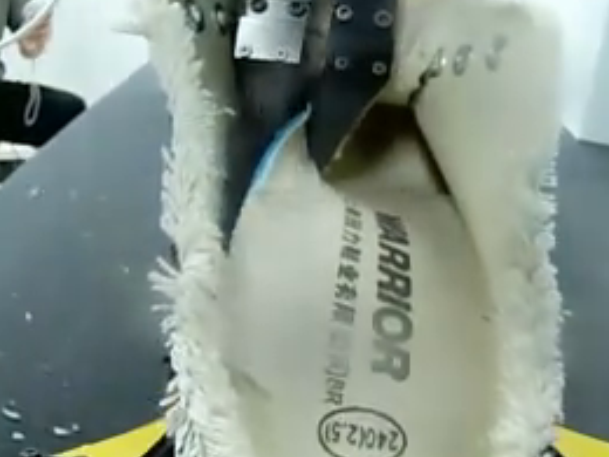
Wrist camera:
Need depth of the spot at [1, 101] from the camera. Answer in millimetres.
=> 1063 mm
In this image, which is closer: the spot at [600, 324] or the printed insole near [368, 336]?
=> The printed insole near [368, 336]
Camera-to-spot at [62, 319] range, in millimetres?
=> 164 mm
Along the viewing direction, how far away is the spot at [345, 106], in millimetres?
=> 147 mm
Check whether the distance from the camera to the spot at [308, 258] is below 53 mm. Yes or no?
=> No
The spot at [97, 282] vs the spot at [144, 378]: how much deeper into the scene is the first, in millimetres?
=> 37 mm
